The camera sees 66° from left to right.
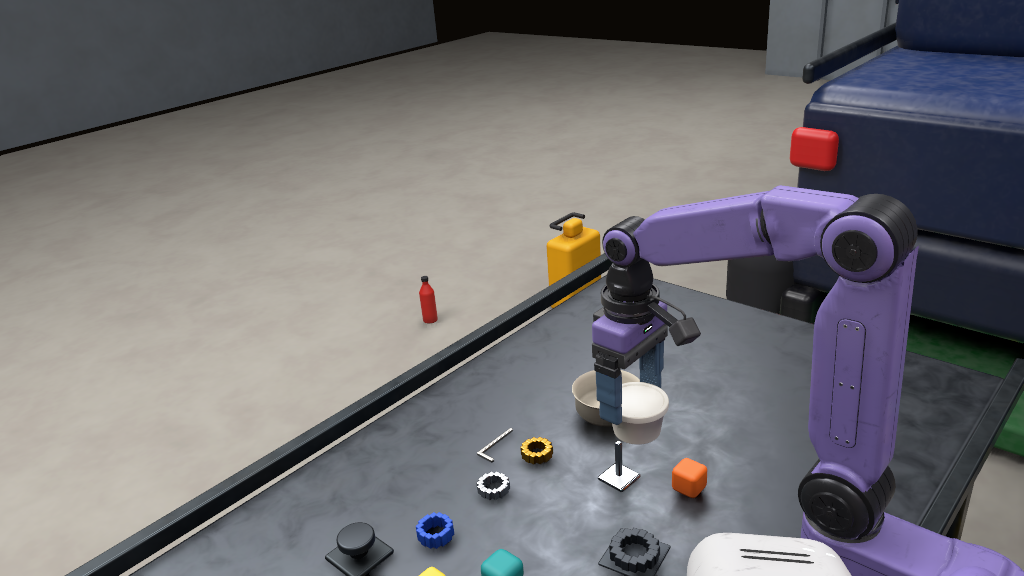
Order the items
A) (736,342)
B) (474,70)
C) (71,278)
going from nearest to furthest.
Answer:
(736,342) < (71,278) < (474,70)

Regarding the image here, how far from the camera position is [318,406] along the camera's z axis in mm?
3048

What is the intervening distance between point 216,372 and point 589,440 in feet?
7.835

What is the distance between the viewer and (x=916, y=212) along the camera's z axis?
100.99 inches

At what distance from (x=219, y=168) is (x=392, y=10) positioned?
4575mm

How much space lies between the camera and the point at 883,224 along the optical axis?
685 millimetres

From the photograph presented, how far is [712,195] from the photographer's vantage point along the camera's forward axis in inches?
185.64

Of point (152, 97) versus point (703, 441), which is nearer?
point (703, 441)

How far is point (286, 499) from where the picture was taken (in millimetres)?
1309

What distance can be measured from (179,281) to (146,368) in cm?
89.4

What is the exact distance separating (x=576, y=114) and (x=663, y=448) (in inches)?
217.73

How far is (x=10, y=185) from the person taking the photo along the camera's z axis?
6.010m

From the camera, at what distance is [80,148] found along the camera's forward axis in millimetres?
6844

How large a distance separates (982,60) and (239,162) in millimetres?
5006

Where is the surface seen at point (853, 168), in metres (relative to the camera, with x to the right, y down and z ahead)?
(1.145, -0.401, 2.648)

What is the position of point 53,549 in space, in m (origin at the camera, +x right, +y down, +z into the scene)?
(-1.427, 0.814, 2.458)

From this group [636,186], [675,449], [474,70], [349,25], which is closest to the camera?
[675,449]

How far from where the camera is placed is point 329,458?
1.397 metres

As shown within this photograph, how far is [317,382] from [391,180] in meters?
2.489

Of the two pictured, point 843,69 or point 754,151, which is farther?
point 843,69

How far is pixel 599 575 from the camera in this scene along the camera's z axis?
1.115 meters

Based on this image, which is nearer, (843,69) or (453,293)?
(453,293)

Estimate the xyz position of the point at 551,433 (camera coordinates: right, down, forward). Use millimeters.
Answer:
(71, 260, 1412)
